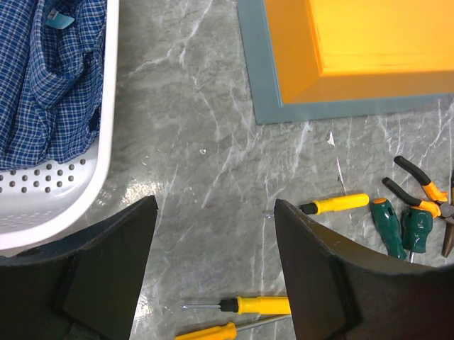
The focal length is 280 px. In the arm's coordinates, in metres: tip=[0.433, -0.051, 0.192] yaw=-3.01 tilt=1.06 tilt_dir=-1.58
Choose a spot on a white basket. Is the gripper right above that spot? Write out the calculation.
White basket: at (45, 197)
Spot straight below the gripper: (183, 211)
Gap right in the picture ≈ -0.142 m
Gap up in the picture ≈ 0.011 m
Picture right, in the arm's axes = (cos(yaw), sin(yaw)) = (cos(-3.01), sin(-3.01)) = (-0.991, -0.131)
Picture up, in the arm's axes = (-sin(yaw), cos(yaw)) = (0.131, -0.991)
Move = gap right · picture right + gap up · picture up = -0.142 · (-0.991, -0.131) + 0.011 · (0.131, -0.991) = (0.142, 0.008) m
Goal = tip + move = (0.433, -0.051) + (0.142, 0.008) = (0.575, -0.043) m
Distance to move = √(0.142² + 0.008²) = 0.142 m
Lined up (within 0.02 m)? 0.142 ≥ 0.02, so no
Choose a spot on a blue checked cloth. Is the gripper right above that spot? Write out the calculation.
Blue checked cloth: at (51, 66)
Spot straight below the gripper: (183, 211)
Gap right in the picture ≈ -0.127 m
Gap up in the picture ≈ 0.122 m
Picture right, in the arm's axes = (cos(yaw), sin(yaw)) = (cos(-3.01), sin(-3.01)) = (-0.991, -0.131)
Picture up, in the arm's axes = (-sin(yaw), cos(yaw)) = (0.131, -0.991)
Move = gap right · picture right + gap up · picture up = -0.127 · (-0.991, -0.131) + 0.122 · (0.131, -0.991) = (0.142, -0.104) m
Goal = tip + move = (0.433, -0.051) + (0.142, -0.104) = (0.575, -0.155) m
Distance to move = √(0.142² + (-0.104)²) = 0.176 m
Lined up (within 0.02 m)? 0.176 ≥ 0.02, so no
